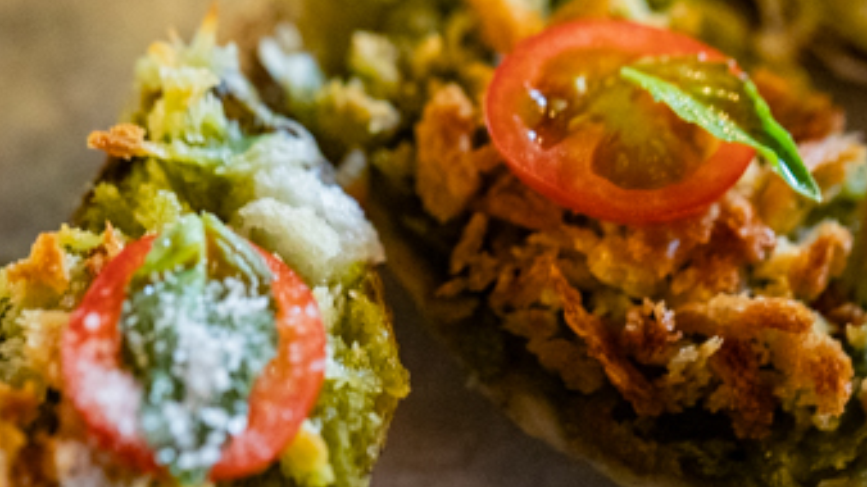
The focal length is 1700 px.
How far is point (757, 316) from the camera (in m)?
0.157
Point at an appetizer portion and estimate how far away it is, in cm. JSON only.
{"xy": [627, 214], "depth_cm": 15.9}
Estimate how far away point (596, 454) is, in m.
0.168
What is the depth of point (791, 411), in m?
0.160
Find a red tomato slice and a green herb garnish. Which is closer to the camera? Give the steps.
Red tomato slice: at (606, 126), depth ~ 16.1 cm
Green herb garnish: at (198, 339), depth ~ 13.9 cm
Comparison: 13.9 < 16.1
Answer: green herb garnish
